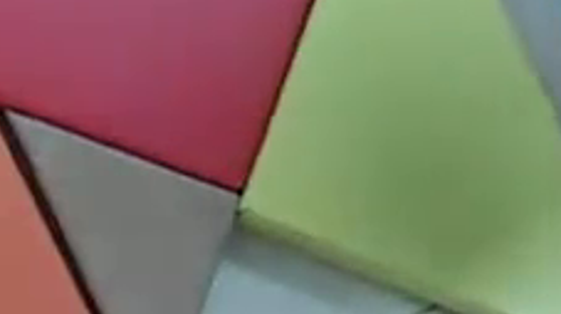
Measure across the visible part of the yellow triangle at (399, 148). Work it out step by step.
Real size ≈ 4.8 cm
Endpoints: (246, 219), (540, 84)
Size in the image = √((540 - 246)² + (219 - 84)²) = 324 px
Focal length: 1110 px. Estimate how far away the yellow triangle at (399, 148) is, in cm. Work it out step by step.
Depth = focal length × real size / size in the image = 1110 × 4.8 / 324 = 16.4 cm
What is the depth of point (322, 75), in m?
0.16
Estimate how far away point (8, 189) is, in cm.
15.4
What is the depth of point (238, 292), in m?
0.16
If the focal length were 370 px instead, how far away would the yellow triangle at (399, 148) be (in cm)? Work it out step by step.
Depth = focal length × real size / size in the image = 370 × 4.8 / 324 = 5.5 cm
